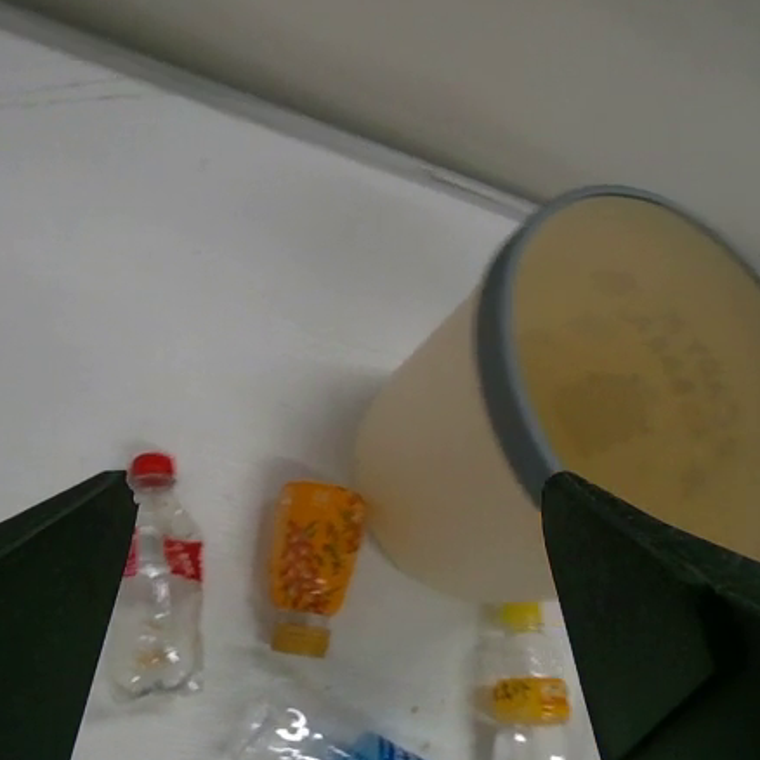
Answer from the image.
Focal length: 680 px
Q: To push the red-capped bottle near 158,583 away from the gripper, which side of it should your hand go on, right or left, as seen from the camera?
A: right
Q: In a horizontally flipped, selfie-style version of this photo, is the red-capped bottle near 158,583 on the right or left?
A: right
